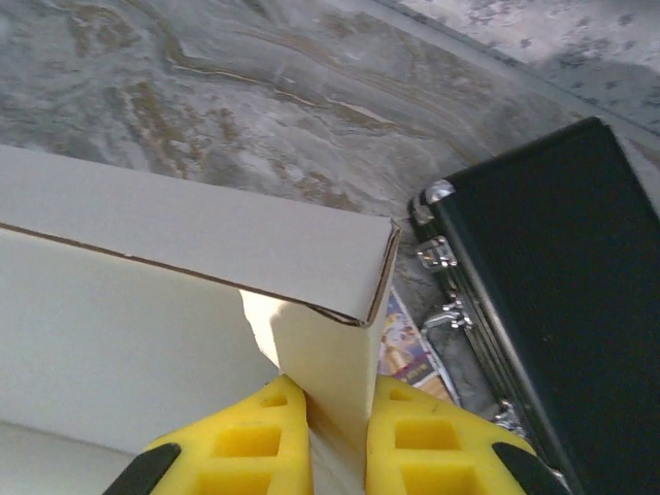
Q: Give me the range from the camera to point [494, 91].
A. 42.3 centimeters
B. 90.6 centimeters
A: A
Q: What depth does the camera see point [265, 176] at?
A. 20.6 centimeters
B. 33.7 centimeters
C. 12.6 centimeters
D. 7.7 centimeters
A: B
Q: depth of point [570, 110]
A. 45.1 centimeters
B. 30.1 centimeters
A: A
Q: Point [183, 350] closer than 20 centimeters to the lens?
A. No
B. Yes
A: B
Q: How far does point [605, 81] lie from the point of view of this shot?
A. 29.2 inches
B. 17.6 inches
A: B
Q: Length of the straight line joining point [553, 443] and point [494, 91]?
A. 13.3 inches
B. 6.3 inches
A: A
